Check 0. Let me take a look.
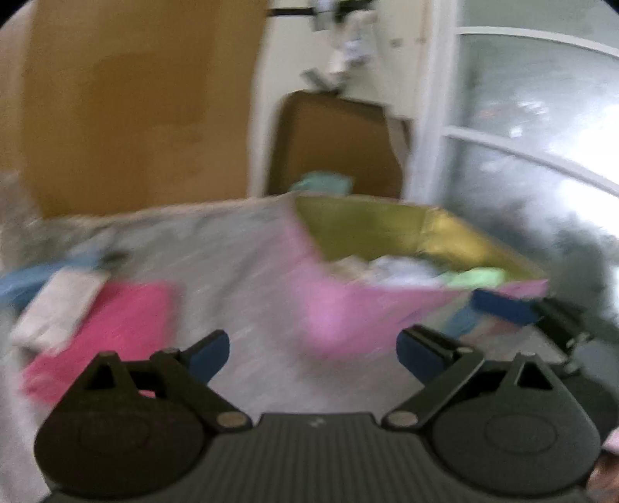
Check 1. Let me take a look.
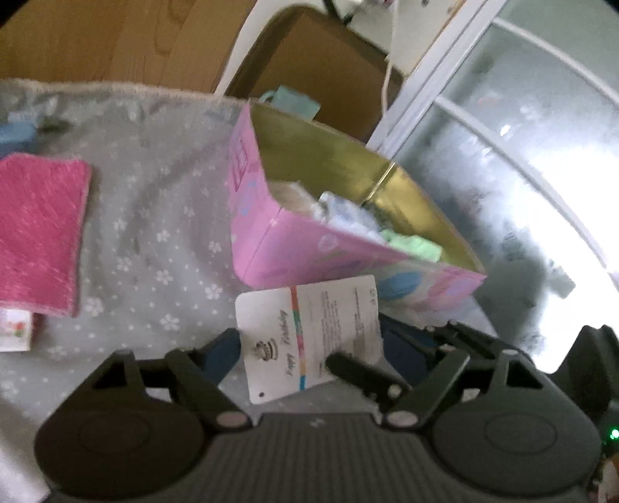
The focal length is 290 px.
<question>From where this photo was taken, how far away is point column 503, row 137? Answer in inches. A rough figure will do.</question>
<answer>The depth is 17 inches.</answer>
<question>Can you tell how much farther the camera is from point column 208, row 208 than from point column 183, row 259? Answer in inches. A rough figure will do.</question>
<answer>Point column 208, row 208 is 2 inches farther back.</answer>
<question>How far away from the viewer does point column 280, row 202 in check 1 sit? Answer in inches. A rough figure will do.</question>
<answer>The camera is 10 inches from point column 280, row 202 in check 1.</answer>
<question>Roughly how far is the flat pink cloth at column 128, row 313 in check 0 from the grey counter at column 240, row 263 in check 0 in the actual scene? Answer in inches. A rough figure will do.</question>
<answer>Straight line: 6 inches.</answer>
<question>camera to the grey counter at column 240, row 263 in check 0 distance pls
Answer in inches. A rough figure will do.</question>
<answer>About 14 inches from the camera.</answer>
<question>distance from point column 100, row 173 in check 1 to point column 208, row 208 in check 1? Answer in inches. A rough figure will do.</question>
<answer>~5 inches</answer>
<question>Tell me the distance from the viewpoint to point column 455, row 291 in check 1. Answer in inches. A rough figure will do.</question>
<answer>I'd estimate 12 inches.</answer>
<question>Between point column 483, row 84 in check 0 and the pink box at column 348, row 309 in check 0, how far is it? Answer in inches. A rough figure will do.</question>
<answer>Approximately 23 inches.</answer>
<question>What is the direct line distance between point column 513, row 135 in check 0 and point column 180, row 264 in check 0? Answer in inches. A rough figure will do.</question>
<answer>Close to 25 inches.</answer>
